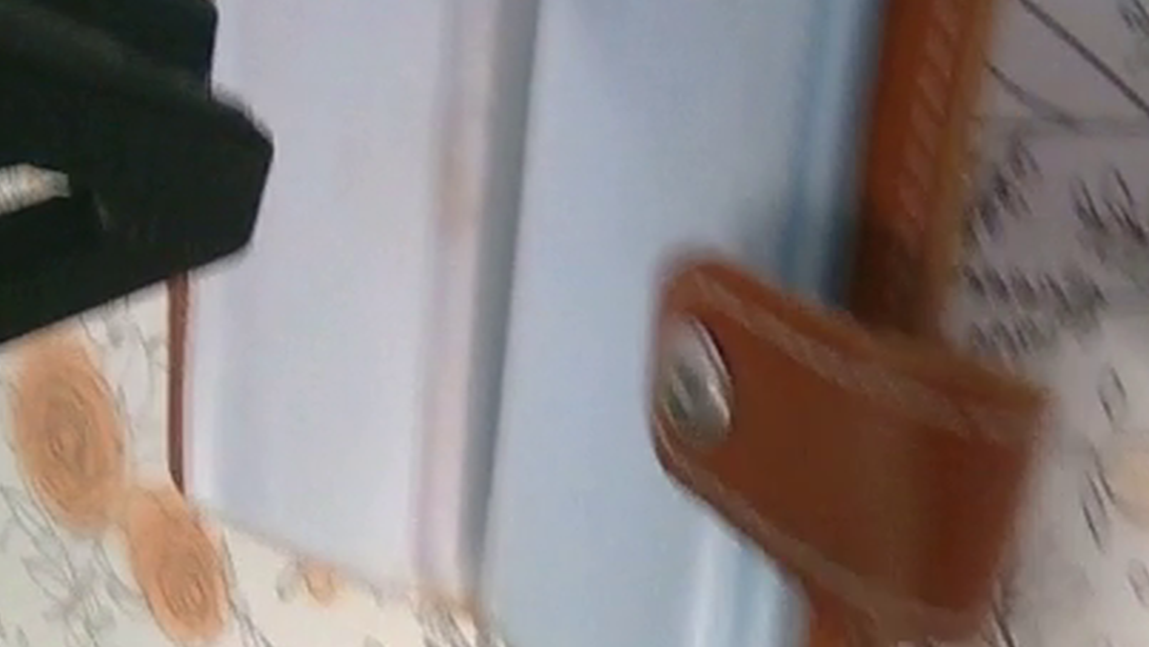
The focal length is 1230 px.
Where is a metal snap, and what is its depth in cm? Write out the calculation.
Position in the image: (694, 383)
Endpoints: (694, 323), (694, 443)
Apparent size = 443 - 323 = 120 px
True size ≈ 1.0 cm
Distance = focal length * true size / apparent size = 1230 * 1.0 / 120 = 10.2 cm
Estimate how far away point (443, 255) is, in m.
0.167
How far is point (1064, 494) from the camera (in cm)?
13.6
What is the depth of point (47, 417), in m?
0.251
